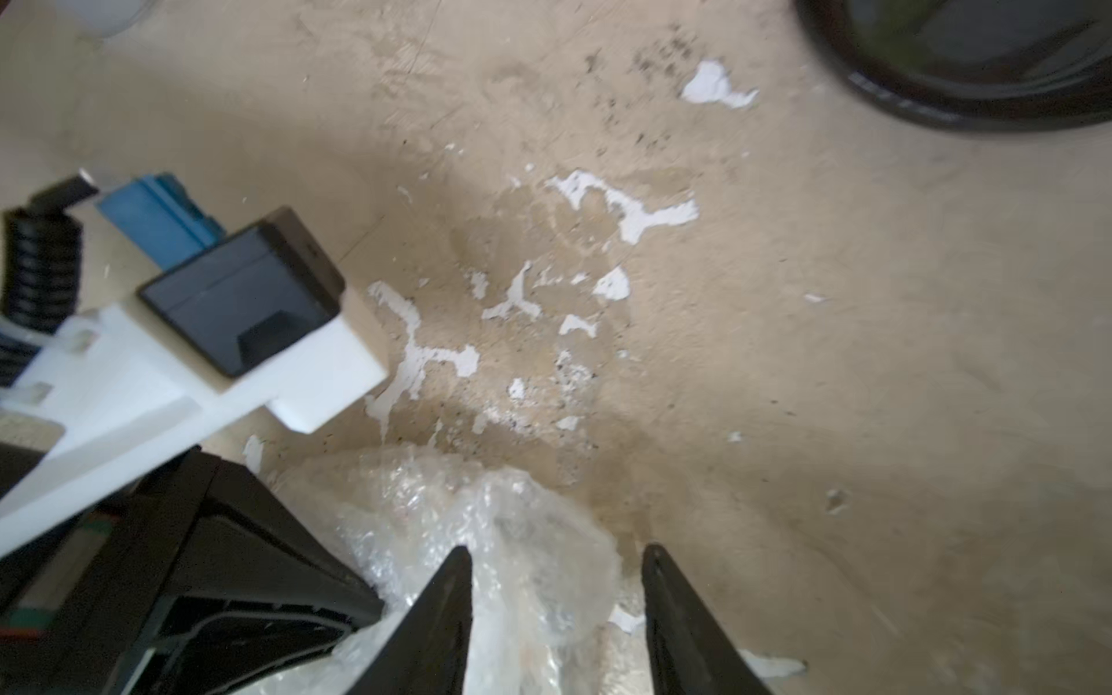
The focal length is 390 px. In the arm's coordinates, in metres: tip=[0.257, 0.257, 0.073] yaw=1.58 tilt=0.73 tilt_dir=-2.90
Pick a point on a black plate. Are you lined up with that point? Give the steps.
Black plate: at (963, 61)
Going straight down, the gripper lands at: (587, 523)
Error right in the picture ≈ 0.151 m
Error up in the picture ≈ 0.163 m
Picture right, in the arm's axes = (cos(yaw), sin(yaw)) = (cos(1.58), sin(1.58)) = (-0.009, 1.000)
Picture up, in the arm's axes = (-sin(yaw), cos(yaw)) = (-1.000, -0.009)
Move = error right × picture right + error up × picture up = 0.151 × (-0.009, 1.000) + 0.163 × (-1.000, -0.009) = (-0.164, 0.150) m
New position = tip + move = (0.257, 0.257) + (-0.164, 0.150) = (0.093, 0.407) m
Distance to move = √((-0.164)² + 0.150²) = 0.222 m
Lined up (within 0.02 m)? 0.222 ≥ 0.02, so no
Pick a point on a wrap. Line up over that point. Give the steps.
Wrap: at (480, 530)
Going straight down, the gripper lands at: (587, 523)
Error right in the picture ≈ -0.035 m
Error up in the picture ≈ 0.000 m
Picture right, in the arm's axes = (cos(yaw), sin(yaw)) = (cos(1.58), sin(1.58)) = (-0.009, 1.000)
Picture up, in the arm's axes = (-sin(yaw), cos(yaw)) = (-1.000, -0.009)
Move = error right × picture right + error up × picture up = -0.035 × (-0.009, 1.000) + 0.000 × (-1.000, -0.009) = (0.000, -0.035) m
New position = tip + move = (0.257, 0.257) + (0.000, -0.035) = (0.257, 0.222) m
Distance to move = √(0.000² + (-0.035)²) = 0.035 m
Lined up before moving (within 0.02 m)? 0.035 ≥ 0.02, so no
